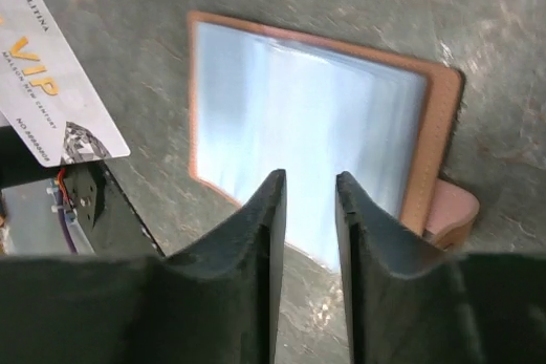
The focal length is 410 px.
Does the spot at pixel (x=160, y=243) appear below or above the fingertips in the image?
The spot at pixel (x=160, y=243) appears below the fingertips in the image.
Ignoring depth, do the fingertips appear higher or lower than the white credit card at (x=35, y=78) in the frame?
The fingertips are lower in the frame.
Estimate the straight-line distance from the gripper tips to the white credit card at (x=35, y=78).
12.8 cm, roughly.
